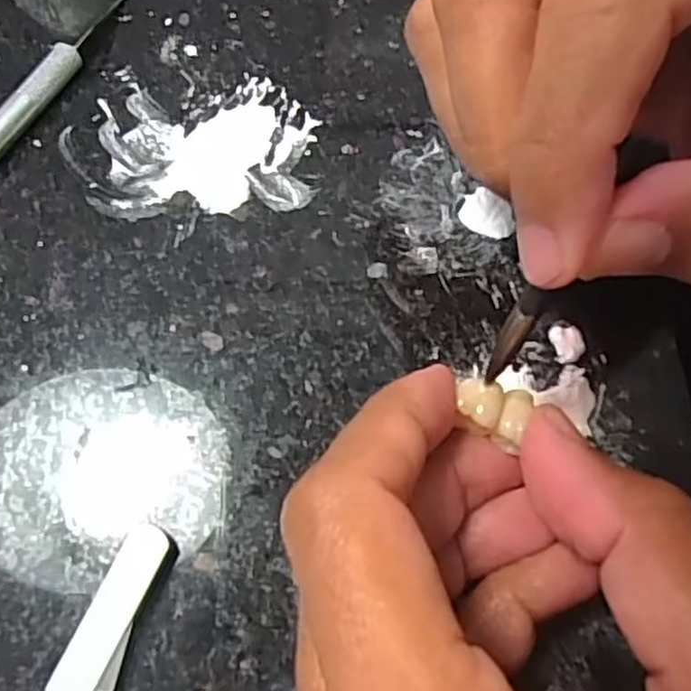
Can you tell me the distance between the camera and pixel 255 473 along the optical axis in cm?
15.2

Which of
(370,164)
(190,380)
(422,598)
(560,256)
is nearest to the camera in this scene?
(422,598)

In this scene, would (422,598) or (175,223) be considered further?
(175,223)

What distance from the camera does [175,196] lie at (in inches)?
6.88

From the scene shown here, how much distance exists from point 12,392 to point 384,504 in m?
0.10

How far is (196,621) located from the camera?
0.14 metres

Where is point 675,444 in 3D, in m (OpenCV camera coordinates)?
(0.071, 0.021, 0.162)

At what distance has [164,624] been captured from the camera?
0.14 metres

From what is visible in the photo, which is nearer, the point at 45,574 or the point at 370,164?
the point at 45,574

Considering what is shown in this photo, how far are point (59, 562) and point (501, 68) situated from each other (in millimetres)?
125

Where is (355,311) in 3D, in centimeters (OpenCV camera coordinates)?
(0.2, -0.8, 16.7)

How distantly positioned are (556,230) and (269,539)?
0.271 ft

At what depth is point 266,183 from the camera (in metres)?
0.18

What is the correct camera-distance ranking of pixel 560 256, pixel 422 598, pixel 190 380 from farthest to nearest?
pixel 190 380
pixel 560 256
pixel 422 598

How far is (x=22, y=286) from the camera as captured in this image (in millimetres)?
163

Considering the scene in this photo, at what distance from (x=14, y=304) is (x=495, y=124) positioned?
114 millimetres

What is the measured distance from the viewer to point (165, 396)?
6.16 inches

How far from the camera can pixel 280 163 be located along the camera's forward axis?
180mm

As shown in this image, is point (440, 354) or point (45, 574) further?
point (440, 354)

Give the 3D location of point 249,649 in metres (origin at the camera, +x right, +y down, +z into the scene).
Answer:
(-0.019, 0.058, 0.140)

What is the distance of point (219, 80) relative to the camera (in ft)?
0.62

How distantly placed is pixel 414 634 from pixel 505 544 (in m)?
0.06

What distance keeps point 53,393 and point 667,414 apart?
0.14m
